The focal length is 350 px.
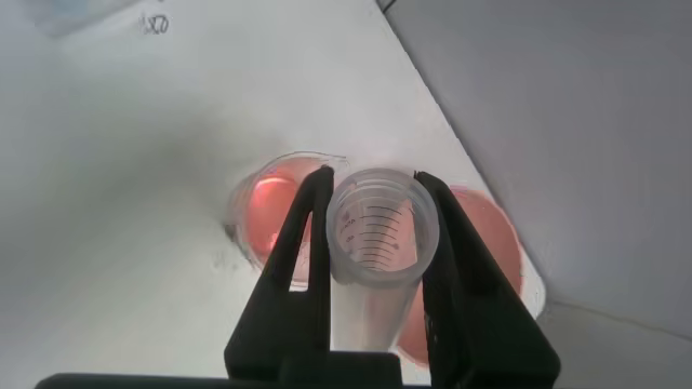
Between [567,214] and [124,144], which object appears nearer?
[124,144]

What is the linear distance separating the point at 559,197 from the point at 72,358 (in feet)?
1.378

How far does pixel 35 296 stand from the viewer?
0.239 meters

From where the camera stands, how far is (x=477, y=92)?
0.330m

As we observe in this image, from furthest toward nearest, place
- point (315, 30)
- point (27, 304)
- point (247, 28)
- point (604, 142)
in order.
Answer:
point (315, 30)
point (247, 28)
point (604, 142)
point (27, 304)

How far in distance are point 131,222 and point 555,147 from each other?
0.350m

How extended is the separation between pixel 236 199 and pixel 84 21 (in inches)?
6.70

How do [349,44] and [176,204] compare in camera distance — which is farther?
[349,44]

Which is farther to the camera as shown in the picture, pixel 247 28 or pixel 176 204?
pixel 247 28

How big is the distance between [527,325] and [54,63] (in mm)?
327

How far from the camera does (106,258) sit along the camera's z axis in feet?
0.839

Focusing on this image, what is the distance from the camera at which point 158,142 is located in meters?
0.273

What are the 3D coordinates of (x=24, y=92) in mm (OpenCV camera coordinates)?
(-223, -74, 242)

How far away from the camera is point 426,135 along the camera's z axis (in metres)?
0.370

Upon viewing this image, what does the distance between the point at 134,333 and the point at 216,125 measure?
0.563 ft

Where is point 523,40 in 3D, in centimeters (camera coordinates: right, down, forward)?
(13.7, -12.0, 26.5)

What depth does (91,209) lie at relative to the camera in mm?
254

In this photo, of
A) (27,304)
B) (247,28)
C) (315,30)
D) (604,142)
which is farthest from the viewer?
(315,30)

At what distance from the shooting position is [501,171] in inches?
14.50

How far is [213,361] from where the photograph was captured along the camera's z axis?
0.920 feet

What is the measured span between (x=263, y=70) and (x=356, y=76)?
0.090 metres

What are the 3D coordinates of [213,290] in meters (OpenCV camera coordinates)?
(-0.105, 0.074, 0.283)

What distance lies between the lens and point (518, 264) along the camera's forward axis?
0.316 meters
